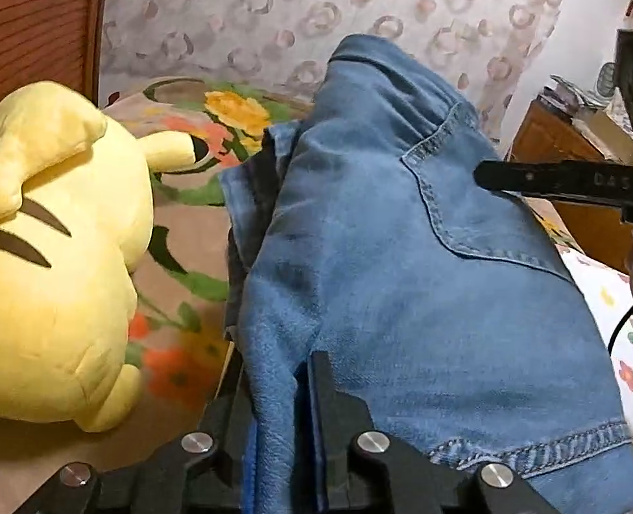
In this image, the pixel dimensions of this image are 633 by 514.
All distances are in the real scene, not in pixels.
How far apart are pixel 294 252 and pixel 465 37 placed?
199.5 centimetres

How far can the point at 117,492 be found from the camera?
61 mm

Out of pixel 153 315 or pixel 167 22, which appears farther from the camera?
pixel 167 22

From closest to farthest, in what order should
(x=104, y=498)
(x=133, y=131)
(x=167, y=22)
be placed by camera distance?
(x=104, y=498) < (x=133, y=131) < (x=167, y=22)

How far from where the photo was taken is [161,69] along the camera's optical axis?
1.614 meters

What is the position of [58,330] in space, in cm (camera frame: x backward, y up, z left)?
(-23.6, -5.1, 18.2)

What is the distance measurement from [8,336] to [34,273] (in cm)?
5.2

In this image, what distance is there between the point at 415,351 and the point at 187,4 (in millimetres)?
1838

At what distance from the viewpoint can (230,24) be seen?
1.528 m

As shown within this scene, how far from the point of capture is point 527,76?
5.837 feet

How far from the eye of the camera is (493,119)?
1.907 metres

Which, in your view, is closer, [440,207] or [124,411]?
[440,207]

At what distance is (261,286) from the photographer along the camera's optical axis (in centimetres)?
11.7

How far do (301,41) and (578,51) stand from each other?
154.7 cm

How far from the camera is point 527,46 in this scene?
1.640m

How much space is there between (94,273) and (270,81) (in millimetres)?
1662

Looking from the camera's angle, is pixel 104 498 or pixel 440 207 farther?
pixel 440 207

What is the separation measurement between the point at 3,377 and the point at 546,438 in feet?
1.028

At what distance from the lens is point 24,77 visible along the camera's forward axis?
1.648ft

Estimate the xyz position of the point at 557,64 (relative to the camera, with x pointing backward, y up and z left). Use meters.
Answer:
(-1.723, 1.060, -1.340)

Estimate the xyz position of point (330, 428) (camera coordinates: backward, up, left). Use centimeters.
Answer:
(-8.2, -3.7, -0.3)

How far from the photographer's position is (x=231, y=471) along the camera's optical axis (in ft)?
0.229

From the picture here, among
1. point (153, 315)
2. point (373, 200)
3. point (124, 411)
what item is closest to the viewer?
point (373, 200)
